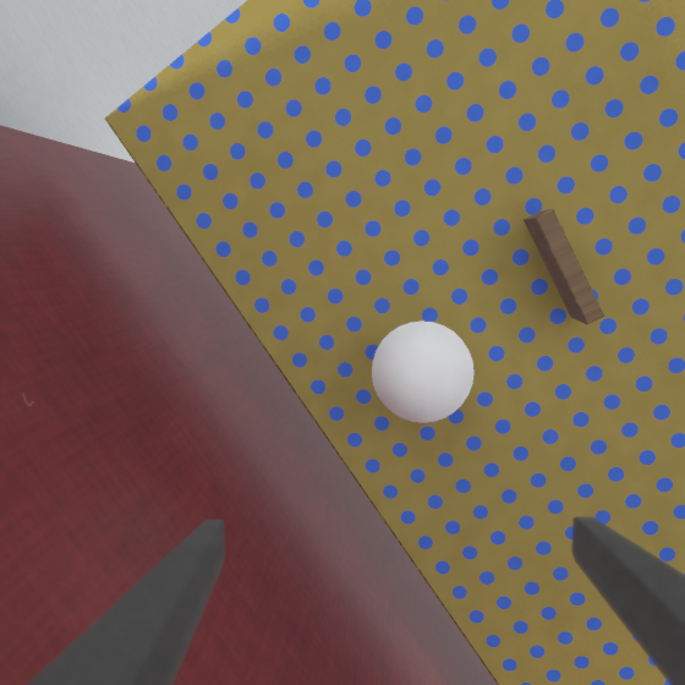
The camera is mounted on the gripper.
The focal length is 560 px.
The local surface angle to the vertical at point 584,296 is 90°.
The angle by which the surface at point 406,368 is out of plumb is 65°.
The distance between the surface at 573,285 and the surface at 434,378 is 10.5cm.
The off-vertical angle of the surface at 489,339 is 90°.
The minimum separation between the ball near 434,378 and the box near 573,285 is 7.2cm.
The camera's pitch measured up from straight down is 12°.
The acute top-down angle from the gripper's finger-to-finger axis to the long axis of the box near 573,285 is 62°.
